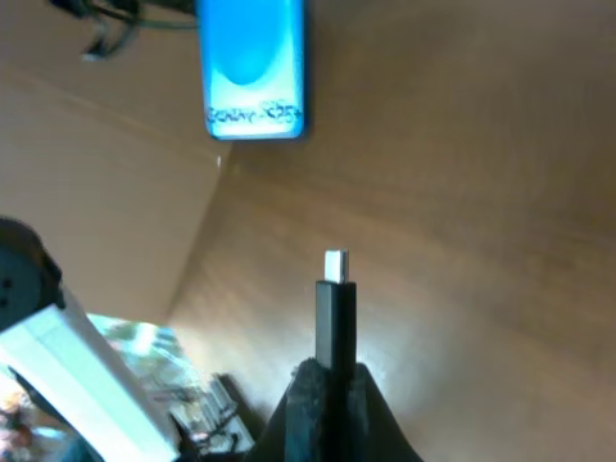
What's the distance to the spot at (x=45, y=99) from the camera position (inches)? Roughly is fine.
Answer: 31 inches
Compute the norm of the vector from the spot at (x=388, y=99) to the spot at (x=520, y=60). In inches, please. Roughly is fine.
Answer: 7 inches
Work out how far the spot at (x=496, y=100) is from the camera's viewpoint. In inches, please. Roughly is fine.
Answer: 16 inches
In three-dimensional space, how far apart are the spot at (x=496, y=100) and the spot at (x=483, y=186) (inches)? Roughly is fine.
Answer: 4 inches
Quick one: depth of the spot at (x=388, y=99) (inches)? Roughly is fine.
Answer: 22 inches
